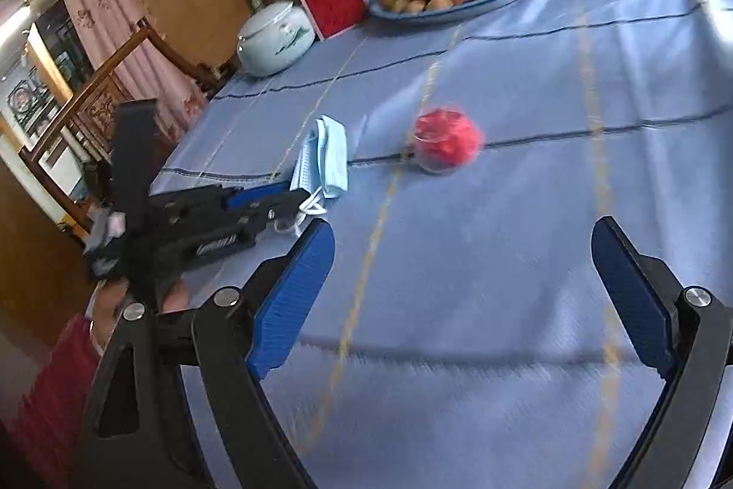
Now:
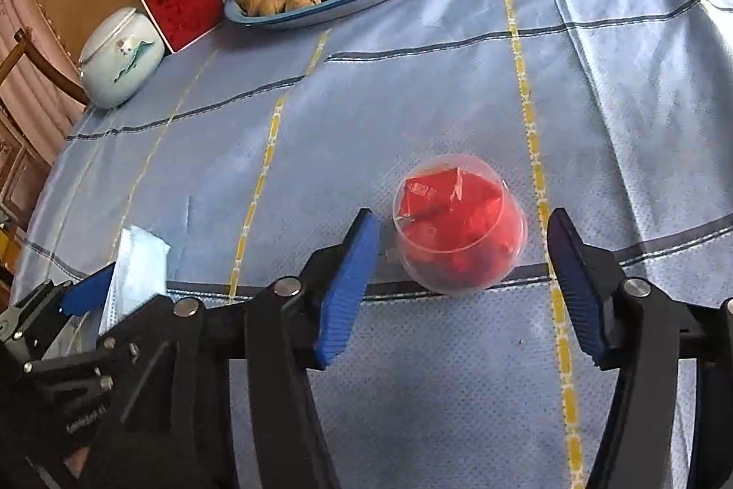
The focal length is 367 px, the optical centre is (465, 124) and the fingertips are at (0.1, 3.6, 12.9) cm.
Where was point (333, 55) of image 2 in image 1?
[466, 38]
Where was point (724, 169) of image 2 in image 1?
[703, 92]
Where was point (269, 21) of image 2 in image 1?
[416, 16]
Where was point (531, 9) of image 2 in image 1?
[594, 13]
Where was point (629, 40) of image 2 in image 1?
[655, 29]
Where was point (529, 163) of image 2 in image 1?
[585, 88]
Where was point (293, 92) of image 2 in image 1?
[440, 58]
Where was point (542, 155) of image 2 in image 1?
[594, 84]
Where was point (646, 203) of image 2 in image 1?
[650, 106]
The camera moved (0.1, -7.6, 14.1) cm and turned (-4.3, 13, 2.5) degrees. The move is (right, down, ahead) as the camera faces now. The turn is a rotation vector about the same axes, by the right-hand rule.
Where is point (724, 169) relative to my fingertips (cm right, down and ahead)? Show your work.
In image 1: (703, 92)
Lens distortion: noticeable, but triangulation still works here
With the camera's turn undone = (703, 92) rotated by (4.3, -13, -2.5) degrees = (598, 61)
Disparity in x = 598 - 724 = -126 px
Pixels from centre = 598 - 465 = 133 px
Depth = (focal length · move right - pixels from centre · move ahead) / disparity = (367 · 0.1 - 133 · 14.1) / (-126) = (36.7 - 1875.3) / (-126) = -1838.6 / (-126) = 14.6 cm
Right of the camera ≈ 12.7 cm
Down from the camera ≈ 2.2 cm
From the fingertips = (right, down, depth) - fingertips = (12.7, 2.2, 14.6) - (0.1, 3.6, 12.9) = (12.6, -1.4, 1.7) cm
Would the fingertips close on that exact spot? no
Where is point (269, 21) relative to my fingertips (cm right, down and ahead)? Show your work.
In image 1: (416, 16)
Lens distortion: too large to triangulate
Depth by eye ≈ 28.2 cm
Right of the camera ≈ -17.4 cm
Down from the camera ≈ -9.1 cm
From the fingertips = (right, down, depth) - fingertips = (-17.4, -9.1, 28.2) - (0.1, 3.6, 12.9) = (-17.5, -12.7, 15.3) cm
Would the fingertips close on that exact spot? no
